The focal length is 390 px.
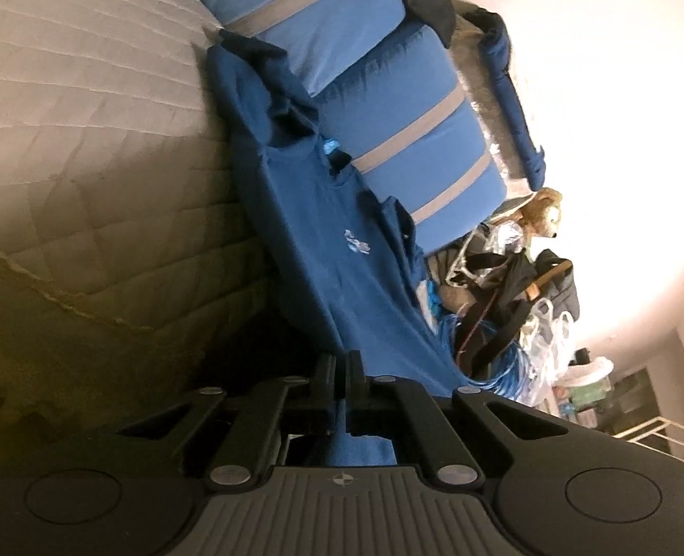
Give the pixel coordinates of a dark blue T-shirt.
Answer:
(324, 218)

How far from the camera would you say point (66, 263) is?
0.209 meters

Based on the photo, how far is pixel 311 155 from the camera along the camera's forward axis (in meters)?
0.644

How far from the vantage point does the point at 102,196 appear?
9.58 inches

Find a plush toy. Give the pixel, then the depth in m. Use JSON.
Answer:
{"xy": [541, 212], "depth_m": 1.288}

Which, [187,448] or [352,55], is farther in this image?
[352,55]

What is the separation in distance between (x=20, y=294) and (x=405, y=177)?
0.805 meters

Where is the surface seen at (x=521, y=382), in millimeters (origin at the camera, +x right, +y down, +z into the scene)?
(548, 322, 1056)

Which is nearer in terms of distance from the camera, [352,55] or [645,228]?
[352,55]

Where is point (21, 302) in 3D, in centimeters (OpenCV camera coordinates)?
(-19.5, 1.6, 17.2)

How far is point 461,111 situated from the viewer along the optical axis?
0.800 m

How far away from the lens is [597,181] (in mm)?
1412

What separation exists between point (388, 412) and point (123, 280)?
234 millimetres

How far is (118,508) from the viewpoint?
0.154ft

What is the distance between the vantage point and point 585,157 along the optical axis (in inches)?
51.39

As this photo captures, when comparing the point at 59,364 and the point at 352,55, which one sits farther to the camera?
the point at 352,55

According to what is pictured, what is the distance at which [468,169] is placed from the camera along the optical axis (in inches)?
35.58

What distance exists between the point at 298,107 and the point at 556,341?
125.1cm

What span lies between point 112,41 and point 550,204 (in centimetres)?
141.4
